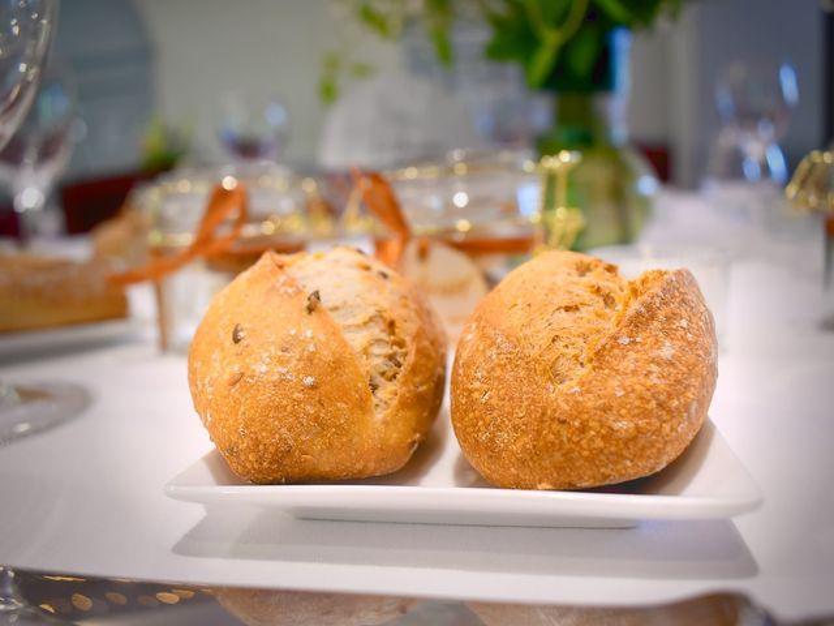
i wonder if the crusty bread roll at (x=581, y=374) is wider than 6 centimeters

Yes

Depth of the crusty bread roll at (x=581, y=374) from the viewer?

Roughly 39.6 centimeters

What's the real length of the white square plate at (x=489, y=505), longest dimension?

Roughly 17.0 centimeters

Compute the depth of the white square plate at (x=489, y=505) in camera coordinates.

Roughly 38.5 centimeters

